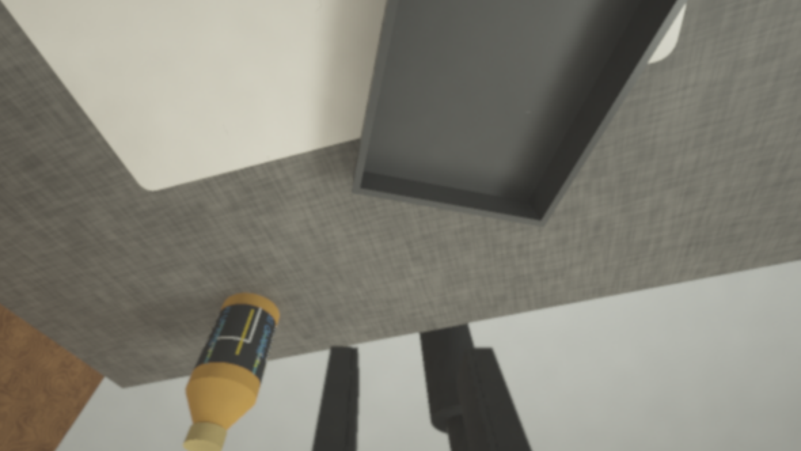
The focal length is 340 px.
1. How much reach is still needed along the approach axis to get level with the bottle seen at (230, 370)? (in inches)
4.3 in.
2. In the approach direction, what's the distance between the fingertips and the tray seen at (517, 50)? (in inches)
7.5 in.
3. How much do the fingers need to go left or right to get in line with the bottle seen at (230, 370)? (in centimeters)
Left 13.2 cm.
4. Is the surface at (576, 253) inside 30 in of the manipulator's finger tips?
Yes.
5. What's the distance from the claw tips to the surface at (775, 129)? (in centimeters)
34.5 cm.
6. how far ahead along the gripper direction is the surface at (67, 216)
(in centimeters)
19.5 cm.
